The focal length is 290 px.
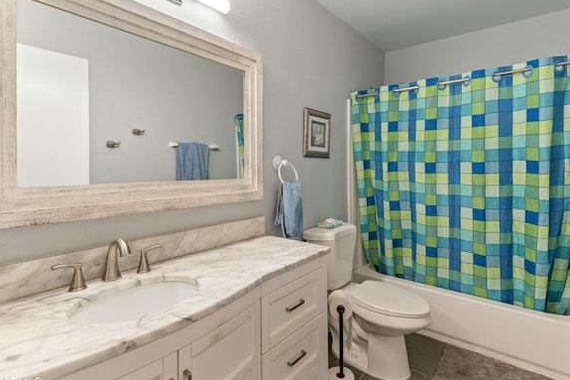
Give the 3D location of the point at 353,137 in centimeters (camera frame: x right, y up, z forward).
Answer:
(59, 45, 250)

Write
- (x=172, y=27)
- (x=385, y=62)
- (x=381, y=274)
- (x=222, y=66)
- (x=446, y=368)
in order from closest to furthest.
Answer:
(x=172, y=27)
(x=222, y=66)
(x=446, y=368)
(x=381, y=274)
(x=385, y=62)

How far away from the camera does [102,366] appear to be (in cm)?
62

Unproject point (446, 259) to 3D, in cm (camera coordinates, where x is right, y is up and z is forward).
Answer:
(118, -51, 213)

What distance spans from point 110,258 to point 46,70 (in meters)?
0.65

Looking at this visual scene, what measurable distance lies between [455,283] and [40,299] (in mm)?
2328

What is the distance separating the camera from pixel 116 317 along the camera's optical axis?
3.13 feet

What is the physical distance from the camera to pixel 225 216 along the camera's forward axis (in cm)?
152

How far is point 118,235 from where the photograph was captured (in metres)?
1.13

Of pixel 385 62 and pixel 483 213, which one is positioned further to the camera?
pixel 385 62

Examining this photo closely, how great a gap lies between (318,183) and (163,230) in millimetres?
1221

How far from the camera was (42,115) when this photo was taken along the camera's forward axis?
3.14ft

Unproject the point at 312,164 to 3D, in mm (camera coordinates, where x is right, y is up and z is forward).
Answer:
(201, 186, 2115)

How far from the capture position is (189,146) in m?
1.38

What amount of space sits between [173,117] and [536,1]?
8.70 feet

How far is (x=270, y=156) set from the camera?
1.76 meters

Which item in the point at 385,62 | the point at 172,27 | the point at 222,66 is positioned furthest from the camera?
the point at 385,62

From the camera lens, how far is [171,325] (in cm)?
72

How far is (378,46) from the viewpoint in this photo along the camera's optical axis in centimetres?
288

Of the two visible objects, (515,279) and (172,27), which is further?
(515,279)

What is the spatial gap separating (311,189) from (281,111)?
1.97 ft

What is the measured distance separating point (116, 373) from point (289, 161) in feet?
4.77
